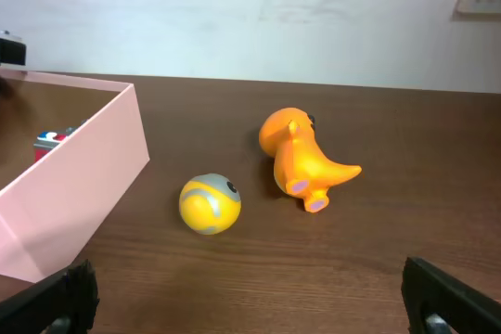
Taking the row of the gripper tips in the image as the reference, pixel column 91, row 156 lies above it.
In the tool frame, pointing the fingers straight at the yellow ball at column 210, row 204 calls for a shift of 3.0 cm left and 7.6 cm down.
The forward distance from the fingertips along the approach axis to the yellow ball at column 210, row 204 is 16.6 cm.
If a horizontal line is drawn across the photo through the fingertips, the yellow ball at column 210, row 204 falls above it.
